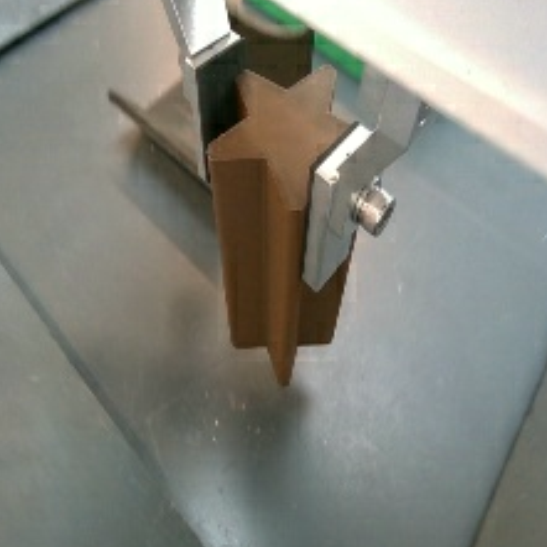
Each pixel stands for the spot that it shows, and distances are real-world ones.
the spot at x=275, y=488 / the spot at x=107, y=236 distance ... 18.2 cm.
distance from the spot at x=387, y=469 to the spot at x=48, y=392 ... 19.0 cm.
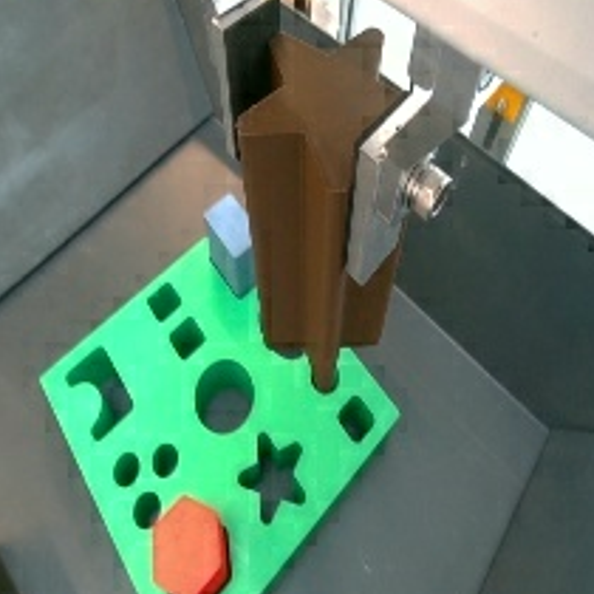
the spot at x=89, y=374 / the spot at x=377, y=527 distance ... 29.0 cm.
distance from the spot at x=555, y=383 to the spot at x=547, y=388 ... 1.0 cm.
